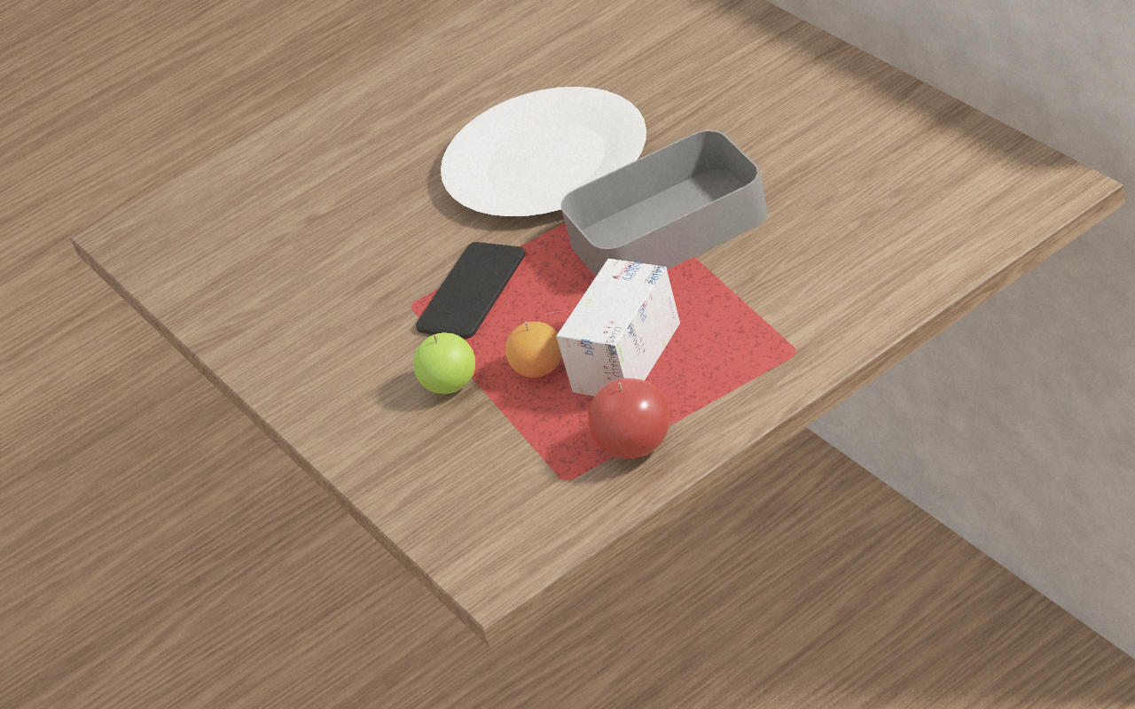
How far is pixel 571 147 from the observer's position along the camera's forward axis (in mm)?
2693

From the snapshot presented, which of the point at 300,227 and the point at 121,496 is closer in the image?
the point at 300,227

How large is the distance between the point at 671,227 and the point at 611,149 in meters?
0.241

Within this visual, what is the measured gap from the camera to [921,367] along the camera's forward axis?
3.161 m

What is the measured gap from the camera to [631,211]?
2577 mm

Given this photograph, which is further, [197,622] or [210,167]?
[197,622]

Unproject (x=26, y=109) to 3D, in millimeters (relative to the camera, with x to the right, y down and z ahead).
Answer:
(-1157, -524, 4843)

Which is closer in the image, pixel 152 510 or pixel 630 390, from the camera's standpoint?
pixel 630 390

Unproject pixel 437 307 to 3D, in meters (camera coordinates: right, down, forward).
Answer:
(-0.144, -0.053, 2.516)

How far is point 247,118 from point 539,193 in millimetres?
2101

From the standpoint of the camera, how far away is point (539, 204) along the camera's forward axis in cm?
261.1

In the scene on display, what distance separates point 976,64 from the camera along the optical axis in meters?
2.640

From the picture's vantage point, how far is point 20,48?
5.044 m

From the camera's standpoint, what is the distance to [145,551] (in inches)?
146.25

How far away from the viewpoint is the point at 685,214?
8.369 feet

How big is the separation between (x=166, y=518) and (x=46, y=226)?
0.968m

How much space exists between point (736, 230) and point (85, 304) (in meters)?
2.076

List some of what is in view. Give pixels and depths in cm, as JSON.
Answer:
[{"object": "box", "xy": [618, 326], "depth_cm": 230.9}, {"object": "bin", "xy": [667, 204], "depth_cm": 257.2}]
